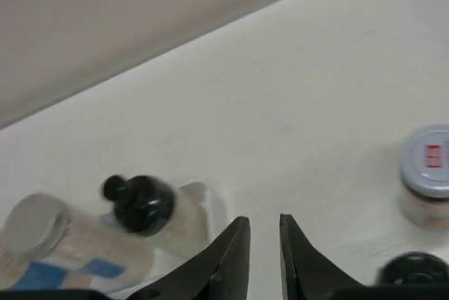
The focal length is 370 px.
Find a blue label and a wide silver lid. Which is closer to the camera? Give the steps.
Blue label: pixel (102, 268), depth: about 37.5 cm
Wide silver lid: pixel (36, 224), depth: about 31.4 cm
Depths: 31.4 < 37.5
Answer: wide silver lid
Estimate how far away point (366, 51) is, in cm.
47.9
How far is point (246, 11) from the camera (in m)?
0.590
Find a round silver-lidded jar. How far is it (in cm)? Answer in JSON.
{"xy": [442, 157], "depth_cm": 28.8}
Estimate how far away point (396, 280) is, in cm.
24.3
